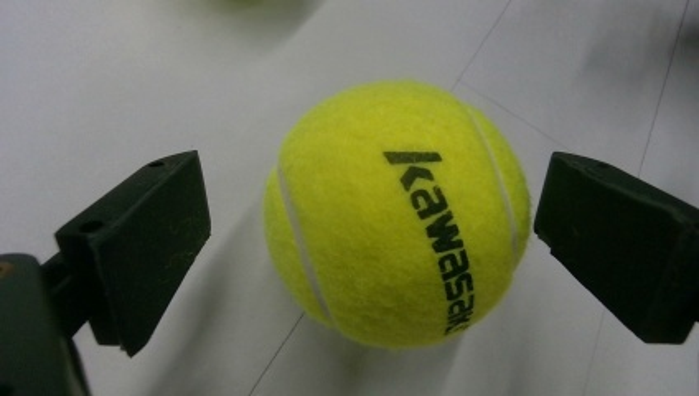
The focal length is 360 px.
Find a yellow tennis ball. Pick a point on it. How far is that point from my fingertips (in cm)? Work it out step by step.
Where the fingertips would meet: at (365, 182), depth ~ 10.8 cm
Yellow tennis ball: at (396, 215), depth ~ 6.3 cm
Ahead = object depth - fingertip depth = 6.3 - 10.8 = -4.5 cm
Right of the fingertips ~ 0.4 cm
Down from the fingertips ~ 0.8 cm
Total distance = sqrt(ahead**2 + right**2 + down**2) = sqrt((-4.5)**2 + 0.4**2 + 0.8**2) = 4.6 cm
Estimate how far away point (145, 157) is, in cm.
12.3
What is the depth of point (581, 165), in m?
0.081
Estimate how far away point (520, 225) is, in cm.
7.5
